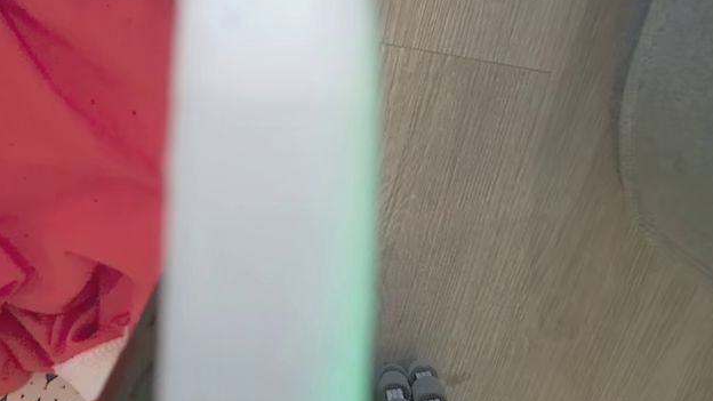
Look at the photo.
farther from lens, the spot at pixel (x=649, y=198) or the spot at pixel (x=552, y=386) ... The spot at pixel (x=552, y=386).
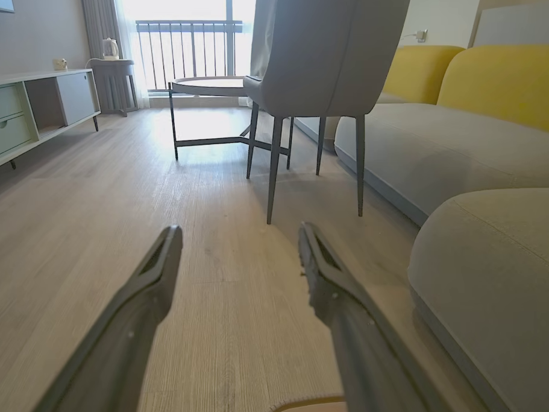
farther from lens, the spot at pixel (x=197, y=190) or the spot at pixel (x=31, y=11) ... The spot at pixel (x=31, y=11).
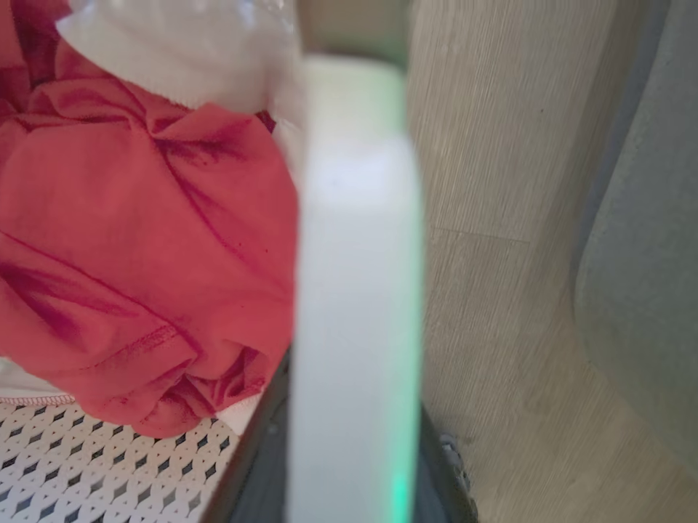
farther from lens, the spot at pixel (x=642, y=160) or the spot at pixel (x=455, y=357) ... The spot at pixel (x=455, y=357).
